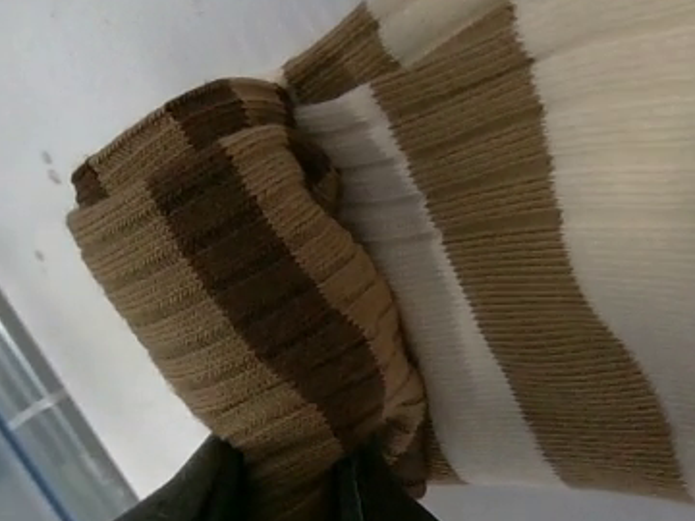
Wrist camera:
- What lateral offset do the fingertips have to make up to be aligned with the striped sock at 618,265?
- Right: 42 millimetres.
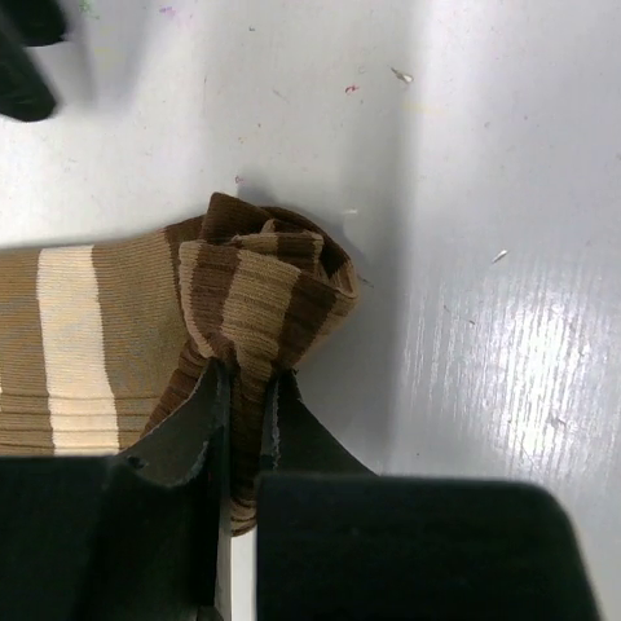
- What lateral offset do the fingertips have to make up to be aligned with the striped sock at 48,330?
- Left: 74 millimetres.
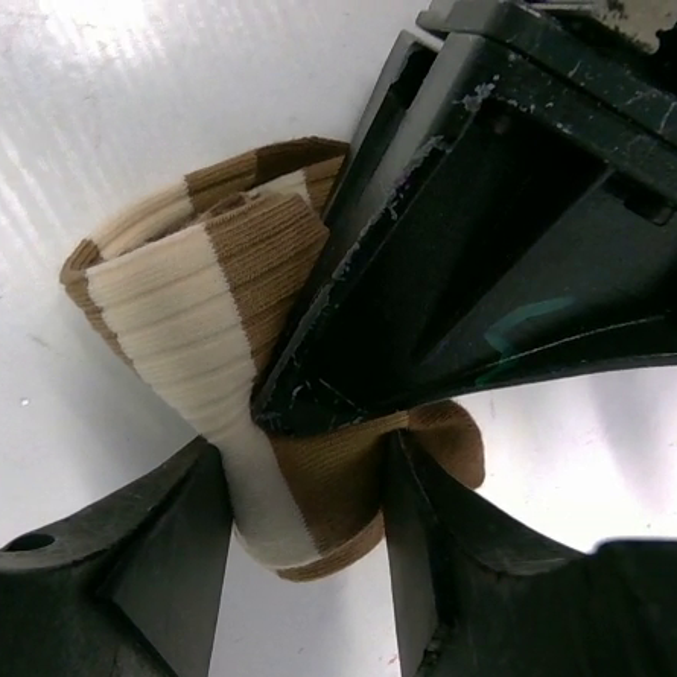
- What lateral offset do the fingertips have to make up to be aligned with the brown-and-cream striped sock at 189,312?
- Left: 21 millimetres.
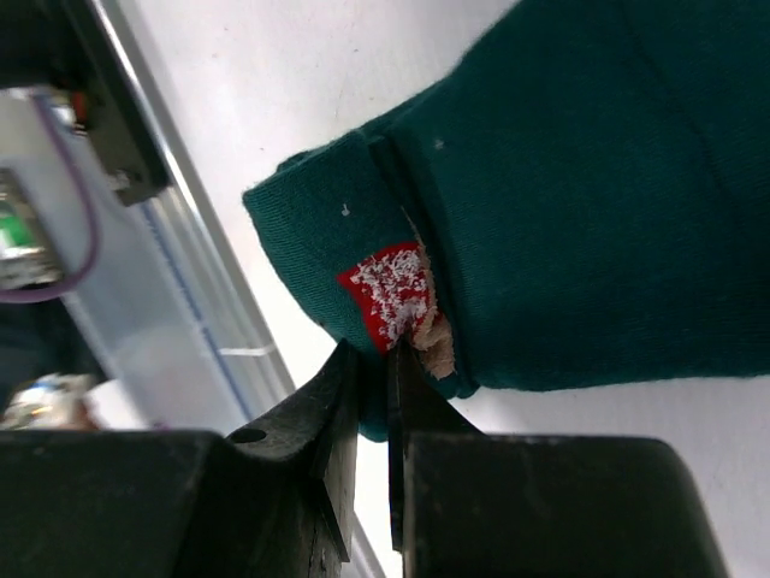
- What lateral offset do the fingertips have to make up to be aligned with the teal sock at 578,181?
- Right: 45 millimetres.
